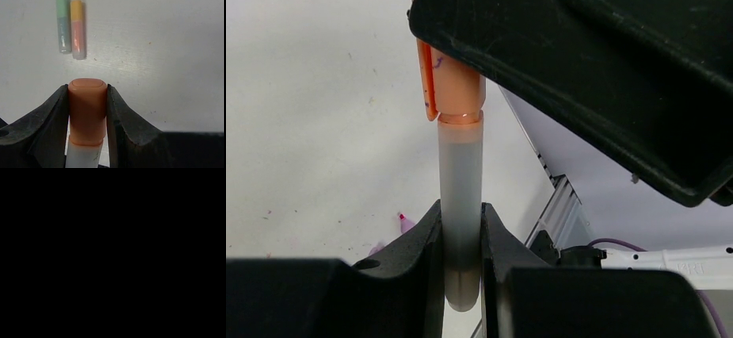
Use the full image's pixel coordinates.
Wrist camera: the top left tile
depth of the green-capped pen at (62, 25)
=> 0.452m
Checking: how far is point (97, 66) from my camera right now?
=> 0.442m
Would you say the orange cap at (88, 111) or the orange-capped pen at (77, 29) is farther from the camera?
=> The orange-capped pen
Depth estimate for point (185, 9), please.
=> 0.397m
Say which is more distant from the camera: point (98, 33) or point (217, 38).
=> Point (98, 33)
